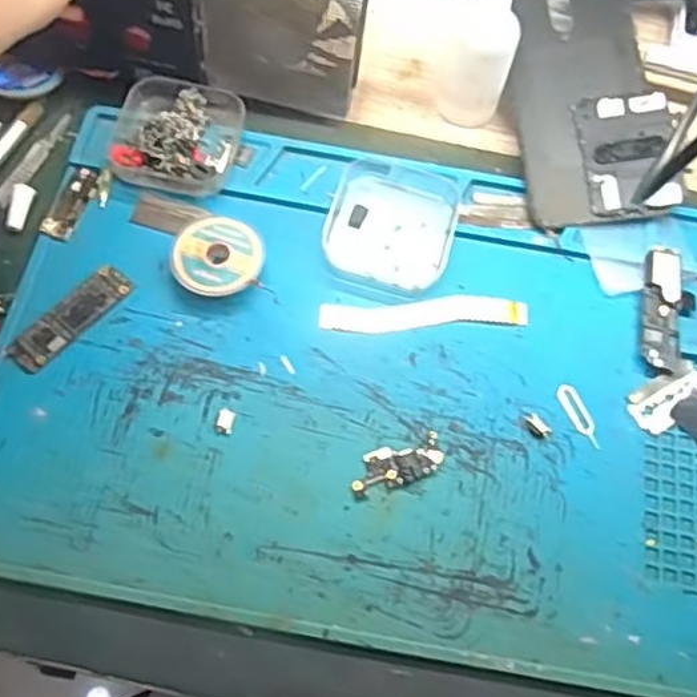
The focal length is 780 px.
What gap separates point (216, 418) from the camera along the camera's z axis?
1.186 ft

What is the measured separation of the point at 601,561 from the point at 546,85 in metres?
0.256

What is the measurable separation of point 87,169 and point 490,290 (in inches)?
8.67

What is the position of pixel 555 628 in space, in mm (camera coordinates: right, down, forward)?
(87, 118, 332)

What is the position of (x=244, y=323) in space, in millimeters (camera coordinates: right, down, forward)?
(-51, -12, 383)

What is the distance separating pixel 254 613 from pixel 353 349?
13.0cm

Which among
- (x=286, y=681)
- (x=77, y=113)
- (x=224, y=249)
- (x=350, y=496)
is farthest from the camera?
(x=77, y=113)

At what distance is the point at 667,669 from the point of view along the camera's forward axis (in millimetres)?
329

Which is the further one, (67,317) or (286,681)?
(67,317)

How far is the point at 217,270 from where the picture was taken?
1.251ft

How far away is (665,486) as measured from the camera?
363 millimetres

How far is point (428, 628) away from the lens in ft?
1.071

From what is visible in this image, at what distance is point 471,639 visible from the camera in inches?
12.82

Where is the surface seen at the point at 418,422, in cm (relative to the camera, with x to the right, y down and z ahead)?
(3.3, 3.5, 36.7)

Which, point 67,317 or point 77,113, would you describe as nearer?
point 67,317

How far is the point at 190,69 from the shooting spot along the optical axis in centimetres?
41.5

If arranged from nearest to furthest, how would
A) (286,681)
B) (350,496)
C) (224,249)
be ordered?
1. (286,681)
2. (350,496)
3. (224,249)

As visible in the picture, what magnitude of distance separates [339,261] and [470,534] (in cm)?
14.9

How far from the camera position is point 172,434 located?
35.8 centimetres

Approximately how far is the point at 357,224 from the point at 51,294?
0.156 metres

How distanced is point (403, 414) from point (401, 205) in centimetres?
11.5

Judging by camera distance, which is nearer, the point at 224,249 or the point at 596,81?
the point at 224,249

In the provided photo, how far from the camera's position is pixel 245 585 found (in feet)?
1.085
